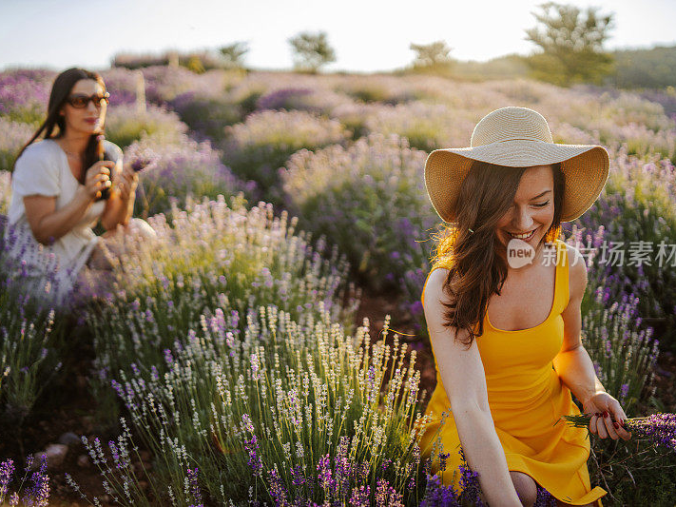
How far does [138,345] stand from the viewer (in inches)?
107

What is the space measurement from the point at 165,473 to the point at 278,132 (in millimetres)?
6089

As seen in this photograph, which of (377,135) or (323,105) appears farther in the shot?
(323,105)

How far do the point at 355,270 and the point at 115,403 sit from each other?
2.34 metres

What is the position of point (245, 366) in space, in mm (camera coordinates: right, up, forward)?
(-403, -495, 2334)

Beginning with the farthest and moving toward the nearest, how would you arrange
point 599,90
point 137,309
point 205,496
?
point 599,90, point 137,309, point 205,496

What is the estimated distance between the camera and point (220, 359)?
2398mm

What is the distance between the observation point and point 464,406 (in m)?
1.61

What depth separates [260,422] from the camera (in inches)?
84.3

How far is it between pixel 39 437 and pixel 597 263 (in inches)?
134

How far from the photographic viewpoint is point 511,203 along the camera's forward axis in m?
1.55

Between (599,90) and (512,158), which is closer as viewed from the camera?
(512,158)

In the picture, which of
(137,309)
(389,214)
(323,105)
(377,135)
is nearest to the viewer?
(137,309)

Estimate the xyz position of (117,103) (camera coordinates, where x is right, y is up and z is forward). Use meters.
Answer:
(-4.54, 3.09, 10.97)

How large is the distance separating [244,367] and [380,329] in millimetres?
1659

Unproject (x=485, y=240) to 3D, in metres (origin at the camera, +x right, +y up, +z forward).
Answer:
(0.44, 0.04, 1.59)

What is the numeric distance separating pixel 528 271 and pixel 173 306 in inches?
74.6

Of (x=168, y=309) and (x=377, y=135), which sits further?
(x=377, y=135)

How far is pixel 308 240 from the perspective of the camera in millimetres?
4008

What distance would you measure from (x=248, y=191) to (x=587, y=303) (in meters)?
3.98

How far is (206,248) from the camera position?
3325mm

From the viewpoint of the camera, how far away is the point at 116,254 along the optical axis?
3663 mm

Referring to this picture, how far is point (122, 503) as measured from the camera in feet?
6.99
